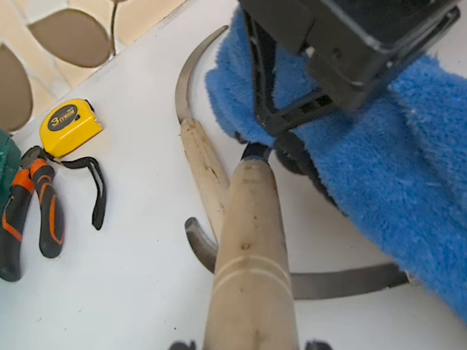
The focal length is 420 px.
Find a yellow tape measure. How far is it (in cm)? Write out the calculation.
Position in the image: (72, 126)
Opposite edges: (42, 144), (92, 110)
Apparent span = √((92 − 42)² + (144 − 110)²) = 60 px
Actual span ≈ 5.8 cm
Depth = focal length × actual span ÷ apparent span = 420 × 5.8 ÷ 60 = 40.6 cm
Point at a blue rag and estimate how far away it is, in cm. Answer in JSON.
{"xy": [448, 170], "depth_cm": 14.4}
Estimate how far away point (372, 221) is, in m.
0.169
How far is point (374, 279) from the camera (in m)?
0.235
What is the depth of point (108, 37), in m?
0.563
